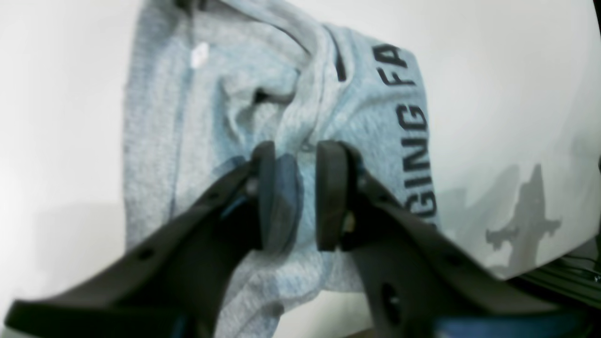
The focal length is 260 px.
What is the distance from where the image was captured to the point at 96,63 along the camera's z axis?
148 mm

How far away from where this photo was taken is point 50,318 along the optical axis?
37 millimetres

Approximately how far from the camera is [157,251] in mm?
62
